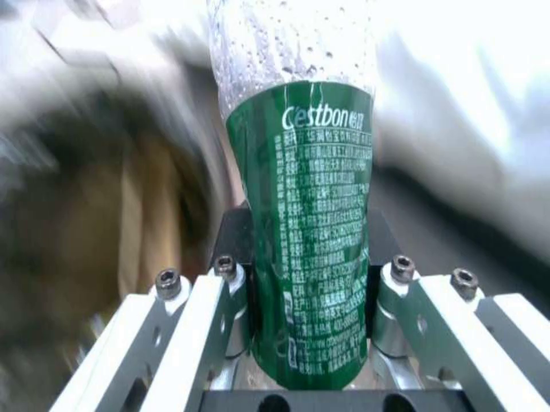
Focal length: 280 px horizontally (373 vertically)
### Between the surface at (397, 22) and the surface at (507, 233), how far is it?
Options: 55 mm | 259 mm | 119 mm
259 mm

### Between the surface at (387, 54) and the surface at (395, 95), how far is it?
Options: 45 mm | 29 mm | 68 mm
45 mm

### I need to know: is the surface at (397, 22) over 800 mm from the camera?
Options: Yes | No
No

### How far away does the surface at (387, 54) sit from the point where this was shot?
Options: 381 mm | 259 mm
381 mm

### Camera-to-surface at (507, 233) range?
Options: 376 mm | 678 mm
376 mm

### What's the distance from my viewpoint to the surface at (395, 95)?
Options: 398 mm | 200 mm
398 mm

